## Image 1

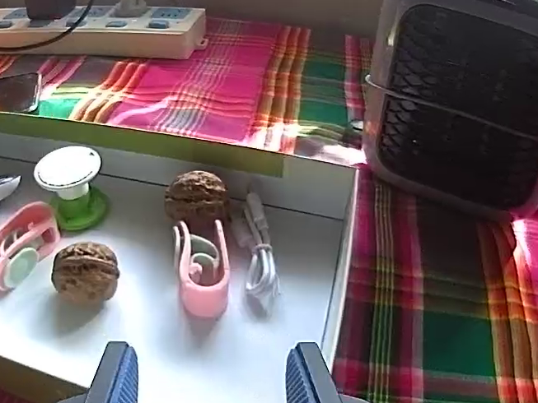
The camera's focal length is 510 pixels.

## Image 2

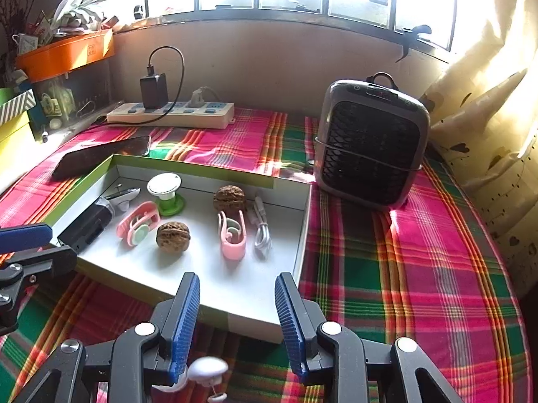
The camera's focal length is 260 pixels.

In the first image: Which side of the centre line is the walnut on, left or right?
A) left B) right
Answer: A
